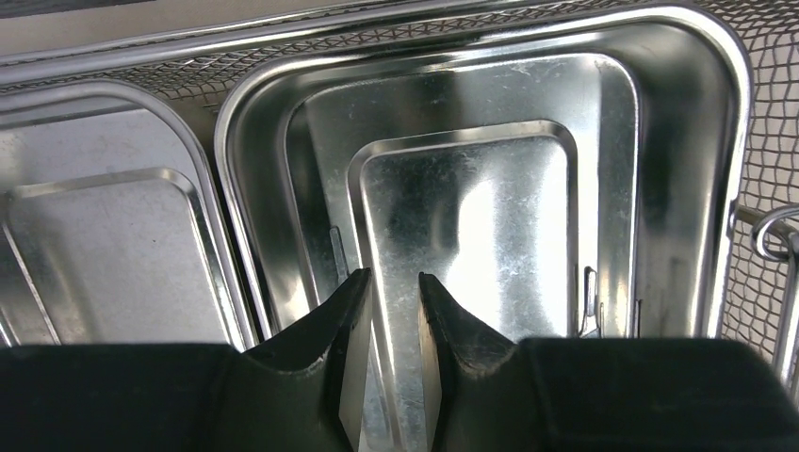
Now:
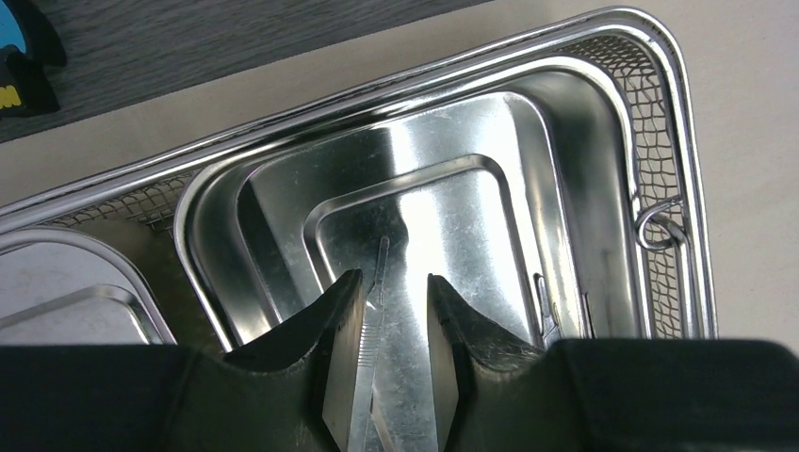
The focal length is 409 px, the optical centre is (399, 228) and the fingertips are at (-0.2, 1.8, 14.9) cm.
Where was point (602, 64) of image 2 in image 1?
[733, 25]
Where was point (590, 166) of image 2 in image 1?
[680, 153]
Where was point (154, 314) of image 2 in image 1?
[211, 209]
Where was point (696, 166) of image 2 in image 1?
out of view
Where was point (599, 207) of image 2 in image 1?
[680, 204]
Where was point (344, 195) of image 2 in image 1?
[397, 139]
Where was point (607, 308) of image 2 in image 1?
[662, 322]
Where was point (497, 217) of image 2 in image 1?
[558, 195]
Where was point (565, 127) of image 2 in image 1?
[661, 103]
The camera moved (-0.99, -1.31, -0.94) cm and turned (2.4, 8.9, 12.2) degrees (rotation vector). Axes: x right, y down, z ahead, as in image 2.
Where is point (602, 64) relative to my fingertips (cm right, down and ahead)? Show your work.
Match in image 1: (733, 25)
Lens distortion: small
With the camera's turn undone = (733, 25) rotated by (-2.4, -8.9, -12.2) degrees = (592, 12)
Shift in y = 12 - 64 = -52 px
Pixels from centre = 12 - 228 = -216 px
Depth = (focal length * move down - pixels from centre * move ahead) / shift = (409 * (-1.31) - (-216) * (-0.94)) / (-52) = (-535.79 - 203.04) / (-52) = -738.83 / (-52) = 14.2 cm
Right of the camera: about 7.2 cm
Down from the camera: about -5.8 cm
Offset = (right, down, depth) - fingertips = (7.2, -5.8, 14.2) - (-0.2, 1.8, 14.9) = (7.4, -7.6, -0.7) cm
If I closed now, would that point be between the fingertips? no
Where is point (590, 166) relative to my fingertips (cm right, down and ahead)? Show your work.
Match in image 1: (680, 153)
Lens distortion: small
With the camera's turn undone = (680, 153) rotated by (-2.4, -8.9, -12.2) degrees = (576, 130)
Shift in y = 130 - 166 = -36 px
Pixels from centre = 130 - 228 = -98 px
Depth = (focal length * move down - pixels from centre * move ahead) / shift = (409 * (-1.31) - (-98) * (-0.94)) / (-36) = (-535.79 - 92.12) / (-36) = -627.91 / (-36) = 17.4 cm
Right of the camera = (x - centre x) * depth / focal length = (590 - 399) * 17.4 / 409 = 8.1 cm
Down from the camera = (y - centre y) * depth / focal length = (166 - 228) * 17.4 / 409 = -2.6 cm
Offset = (right, down, depth) - fingertips = (8.1, -2.6, 17.4) - (-0.2, 1.8, 14.9) = (8.3, -4.4, 2.5) cm
If I closed now, would that point be between the fingertips? no
